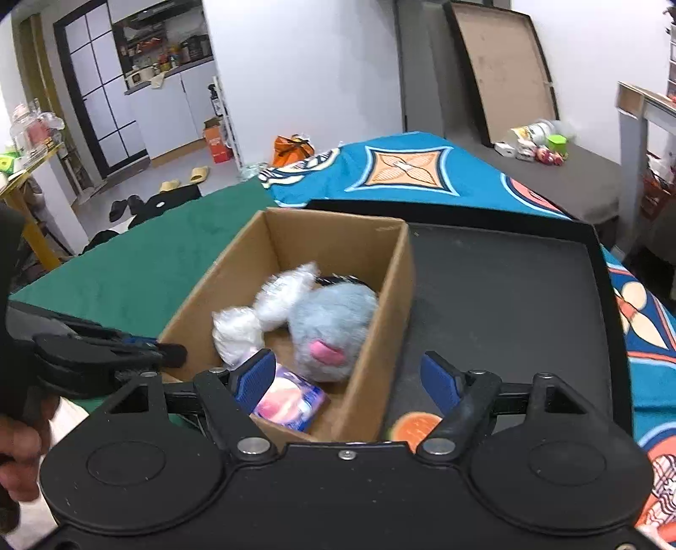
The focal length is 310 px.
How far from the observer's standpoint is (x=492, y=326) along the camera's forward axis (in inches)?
11.06

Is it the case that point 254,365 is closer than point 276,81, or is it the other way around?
point 254,365

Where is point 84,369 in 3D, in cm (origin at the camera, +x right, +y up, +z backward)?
(-11.5, -4.0, -9.7)

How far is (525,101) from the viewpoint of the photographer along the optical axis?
66.0 cm

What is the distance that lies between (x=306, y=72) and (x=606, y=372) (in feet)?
4.965

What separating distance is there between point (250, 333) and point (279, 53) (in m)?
1.385

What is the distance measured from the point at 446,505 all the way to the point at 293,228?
28.8cm

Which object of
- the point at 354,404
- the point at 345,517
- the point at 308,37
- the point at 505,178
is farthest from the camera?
the point at 308,37

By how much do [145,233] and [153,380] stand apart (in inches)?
22.52

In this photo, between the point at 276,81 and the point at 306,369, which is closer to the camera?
the point at 306,369

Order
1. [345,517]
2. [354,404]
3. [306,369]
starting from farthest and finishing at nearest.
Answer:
[306,369], [354,404], [345,517]

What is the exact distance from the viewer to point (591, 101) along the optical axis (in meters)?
0.562

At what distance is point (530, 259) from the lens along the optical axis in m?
0.329

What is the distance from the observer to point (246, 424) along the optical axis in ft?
0.207

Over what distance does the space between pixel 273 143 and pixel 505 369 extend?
1.433 m

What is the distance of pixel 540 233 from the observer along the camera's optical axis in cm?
34.5

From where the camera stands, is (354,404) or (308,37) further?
(308,37)

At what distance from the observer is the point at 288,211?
0.973 feet

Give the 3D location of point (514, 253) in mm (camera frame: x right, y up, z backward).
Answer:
(200, 31, -340)

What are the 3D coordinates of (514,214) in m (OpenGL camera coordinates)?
(0.207, 0.079, -0.346)

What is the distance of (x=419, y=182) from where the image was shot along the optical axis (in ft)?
1.625

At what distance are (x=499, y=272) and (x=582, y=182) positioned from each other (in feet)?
1.378

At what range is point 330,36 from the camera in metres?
1.139
